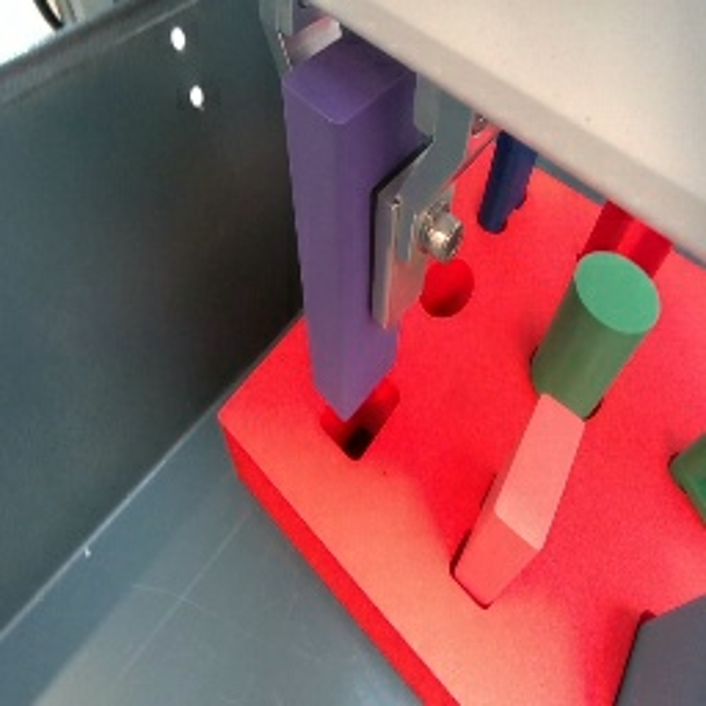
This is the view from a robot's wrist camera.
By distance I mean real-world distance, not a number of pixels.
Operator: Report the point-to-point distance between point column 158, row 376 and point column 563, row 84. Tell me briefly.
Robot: About 211 millimeters, straight-line.
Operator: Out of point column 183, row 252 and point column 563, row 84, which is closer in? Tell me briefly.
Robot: Going with point column 563, row 84.
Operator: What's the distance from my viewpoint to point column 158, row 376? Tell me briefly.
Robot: Close to 225 millimeters.
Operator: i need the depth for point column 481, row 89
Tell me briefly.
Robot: About 70 millimeters from the camera.
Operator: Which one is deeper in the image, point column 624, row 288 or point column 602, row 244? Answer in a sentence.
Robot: It's point column 602, row 244.
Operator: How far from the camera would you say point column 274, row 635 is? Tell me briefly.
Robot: 201 millimeters or so.
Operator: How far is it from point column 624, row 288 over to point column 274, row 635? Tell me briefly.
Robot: 190 millimeters
